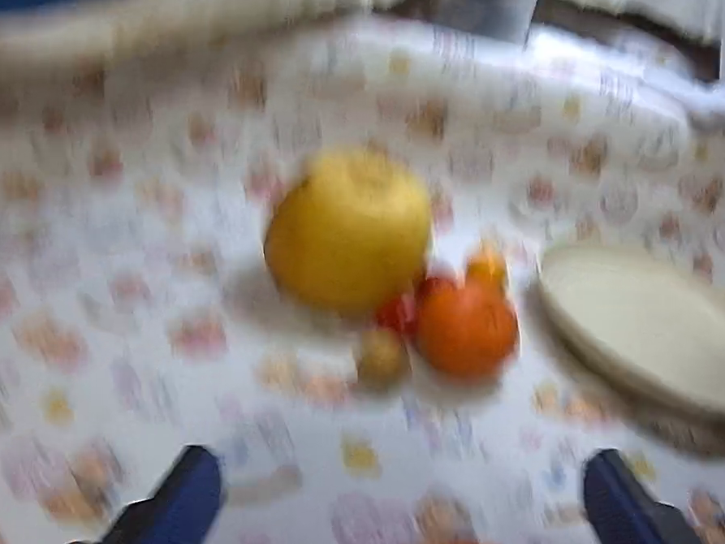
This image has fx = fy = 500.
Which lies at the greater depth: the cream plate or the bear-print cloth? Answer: The cream plate
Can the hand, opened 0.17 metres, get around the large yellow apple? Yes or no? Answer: Yes
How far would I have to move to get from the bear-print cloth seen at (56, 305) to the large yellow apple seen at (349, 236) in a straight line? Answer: About 0.167 metres
